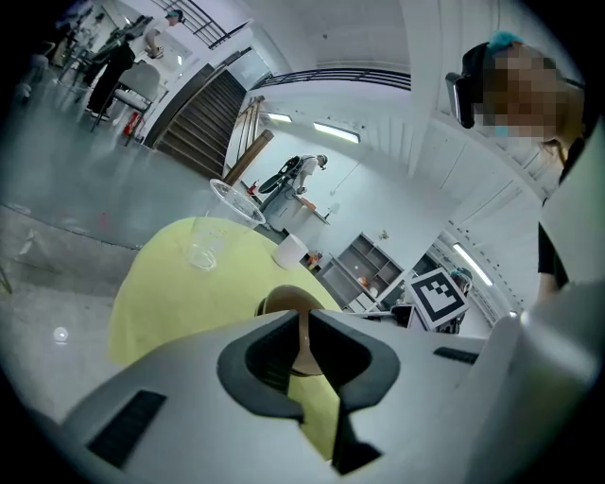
<question>Report the depth value at the surface at (x=353, y=267). A rough figure will do.</question>
<answer>~2.2 meters</answer>
<question>How far back from the lens is the surface at (x=172, y=188)? A rough figure will do.</question>
<answer>~1.0 meters</answer>
<question>Please tell me the depth of the surface at (x=190, y=276) as seen from the camera. A rough figure will do.</question>
<answer>~0.2 meters</answer>
<question>hey which is further back, the surface at (x=316, y=194) or the surface at (x=218, y=184)</question>
<answer>the surface at (x=316, y=194)</answer>
<question>What's the as-the-crow-flies distance from the surface at (x=172, y=188) to the surface at (x=190, y=276)? A rough figure will do.</question>
<answer>~1.5 meters</answer>
